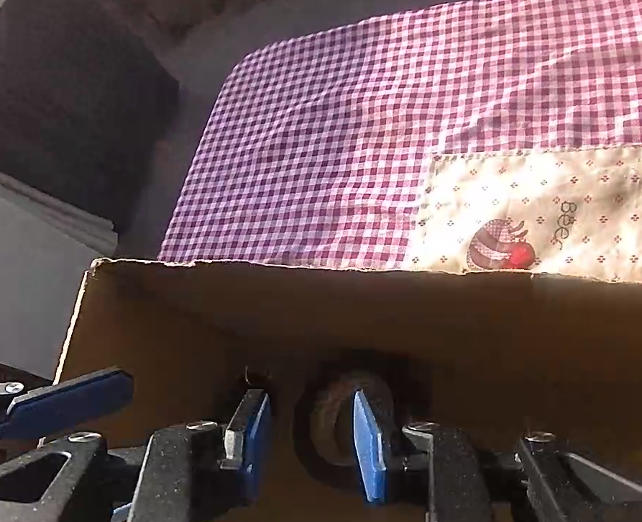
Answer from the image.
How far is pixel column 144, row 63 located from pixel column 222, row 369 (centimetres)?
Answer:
Around 107.6 cm.
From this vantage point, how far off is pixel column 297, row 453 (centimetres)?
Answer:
Around 24.1 cm.
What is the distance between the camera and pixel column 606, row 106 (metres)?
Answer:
Around 0.239 m.
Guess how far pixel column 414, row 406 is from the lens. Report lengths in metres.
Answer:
Around 0.225 m.
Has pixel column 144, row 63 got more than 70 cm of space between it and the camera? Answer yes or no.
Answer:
Yes.
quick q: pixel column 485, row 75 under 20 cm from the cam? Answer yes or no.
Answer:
No.
